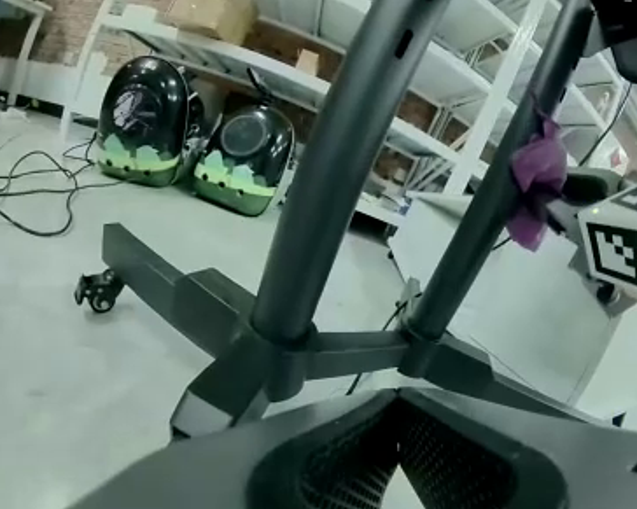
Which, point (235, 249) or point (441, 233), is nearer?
point (235, 249)

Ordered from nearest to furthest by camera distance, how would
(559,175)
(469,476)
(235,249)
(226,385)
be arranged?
1. (469,476)
2. (226,385)
3. (559,175)
4. (235,249)

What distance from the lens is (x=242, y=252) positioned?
694 millimetres

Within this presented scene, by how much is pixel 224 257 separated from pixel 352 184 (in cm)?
52.0

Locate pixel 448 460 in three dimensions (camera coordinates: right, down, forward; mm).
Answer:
(39, 68, 66)

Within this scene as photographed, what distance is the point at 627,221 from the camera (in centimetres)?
10.2

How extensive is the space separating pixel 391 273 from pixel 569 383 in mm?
721

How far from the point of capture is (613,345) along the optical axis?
0.758 ft

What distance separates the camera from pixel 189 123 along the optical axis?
996 millimetres

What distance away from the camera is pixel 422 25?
0.135m

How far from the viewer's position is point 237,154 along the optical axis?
0.894m

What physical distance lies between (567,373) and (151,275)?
0.595 meters

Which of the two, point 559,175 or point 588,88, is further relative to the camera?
point 588,88

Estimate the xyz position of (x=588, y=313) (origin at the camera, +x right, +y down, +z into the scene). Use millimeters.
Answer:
(420, 95, 276)

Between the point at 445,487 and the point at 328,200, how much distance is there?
166mm

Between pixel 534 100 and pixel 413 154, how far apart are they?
1614mm

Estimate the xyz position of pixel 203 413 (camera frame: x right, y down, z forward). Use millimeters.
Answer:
(-69, 88, 139)

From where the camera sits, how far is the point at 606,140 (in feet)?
3.750

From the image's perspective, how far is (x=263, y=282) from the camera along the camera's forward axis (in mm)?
211

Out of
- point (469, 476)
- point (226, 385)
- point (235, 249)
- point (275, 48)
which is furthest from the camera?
point (275, 48)

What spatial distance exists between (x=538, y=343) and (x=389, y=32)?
1.669 feet

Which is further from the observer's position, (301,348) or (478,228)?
(478,228)

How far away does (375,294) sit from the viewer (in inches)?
28.93
